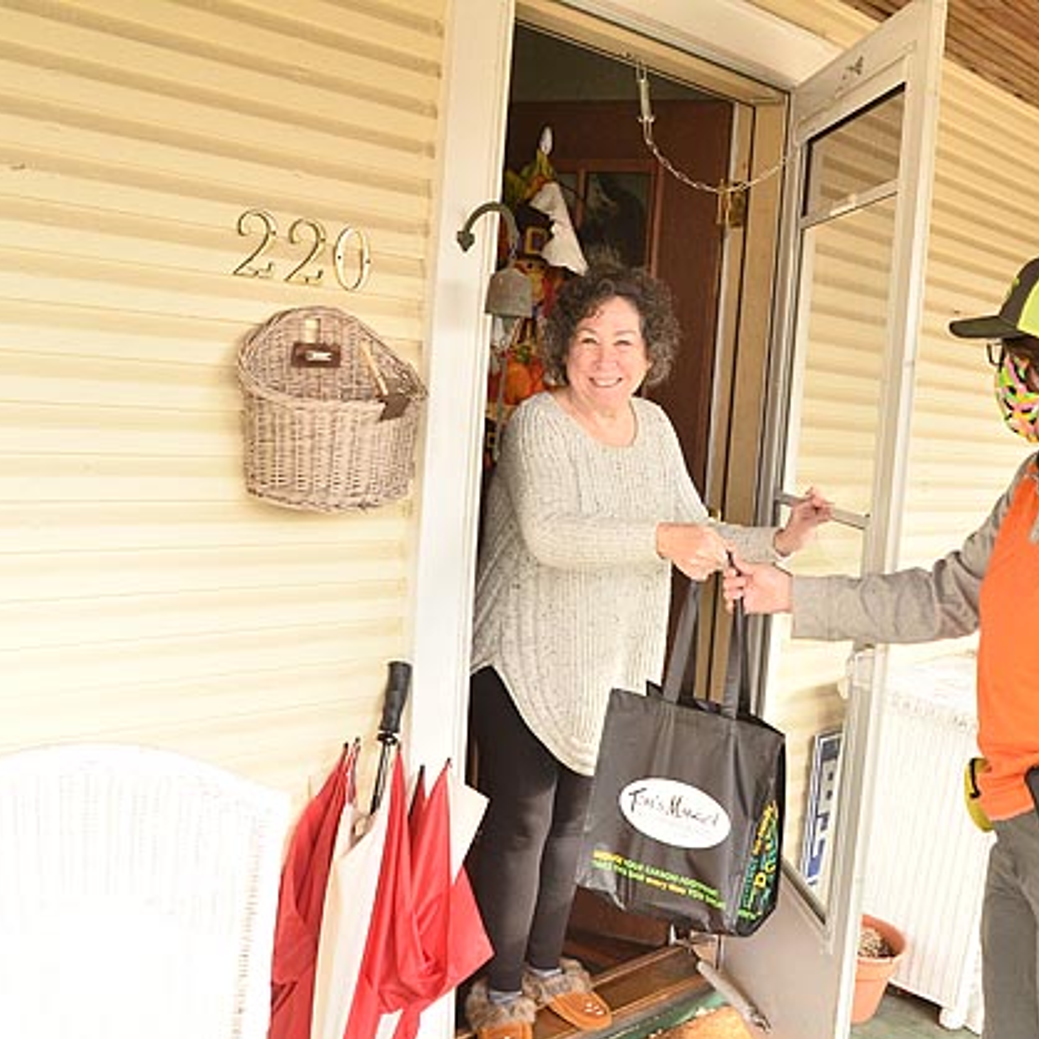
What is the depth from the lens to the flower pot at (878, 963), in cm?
356.2
